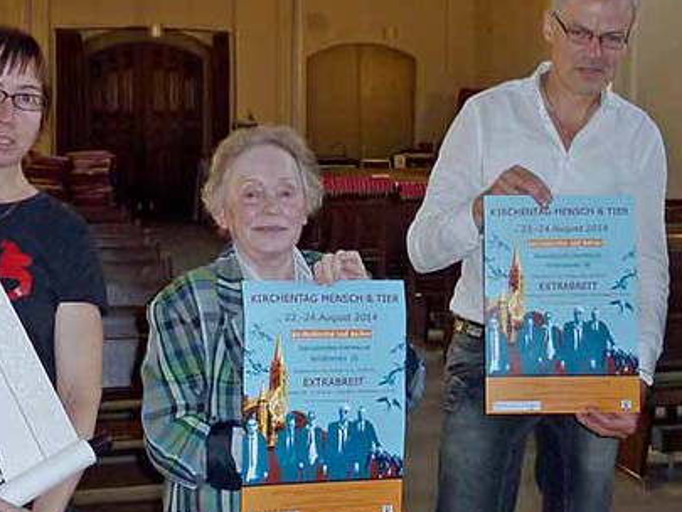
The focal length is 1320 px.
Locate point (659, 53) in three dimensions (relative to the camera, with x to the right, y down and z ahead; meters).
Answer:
(3.63, -2.31, 15.13)

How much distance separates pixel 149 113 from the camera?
22226 mm

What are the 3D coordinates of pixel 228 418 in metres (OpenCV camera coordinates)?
(-0.20, 0.29, 2.37)

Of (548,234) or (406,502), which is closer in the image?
(548,234)

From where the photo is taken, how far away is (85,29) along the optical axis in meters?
21.4

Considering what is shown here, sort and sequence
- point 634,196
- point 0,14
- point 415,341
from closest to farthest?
1. point 634,196
2. point 415,341
3. point 0,14

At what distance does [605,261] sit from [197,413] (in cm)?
94

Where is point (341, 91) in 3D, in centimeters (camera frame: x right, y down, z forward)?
(0, -275, 2222)

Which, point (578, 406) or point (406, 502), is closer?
point (578, 406)

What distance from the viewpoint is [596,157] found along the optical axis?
2.89 metres

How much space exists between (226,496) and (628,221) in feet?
3.37

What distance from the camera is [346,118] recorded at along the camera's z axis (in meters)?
22.2

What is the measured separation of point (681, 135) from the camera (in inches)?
601

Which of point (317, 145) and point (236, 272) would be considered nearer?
point (236, 272)

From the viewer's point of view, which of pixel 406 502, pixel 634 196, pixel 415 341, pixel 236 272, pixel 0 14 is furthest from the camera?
pixel 0 14

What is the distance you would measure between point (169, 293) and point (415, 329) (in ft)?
25.6

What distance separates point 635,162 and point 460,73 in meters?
19.7

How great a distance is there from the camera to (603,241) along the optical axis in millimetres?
2747

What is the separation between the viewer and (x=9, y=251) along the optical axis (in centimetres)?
219

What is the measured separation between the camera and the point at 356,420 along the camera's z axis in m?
2.37

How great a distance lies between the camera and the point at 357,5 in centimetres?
2199

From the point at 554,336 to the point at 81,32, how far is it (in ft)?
64.9

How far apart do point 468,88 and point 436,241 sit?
63.8ft
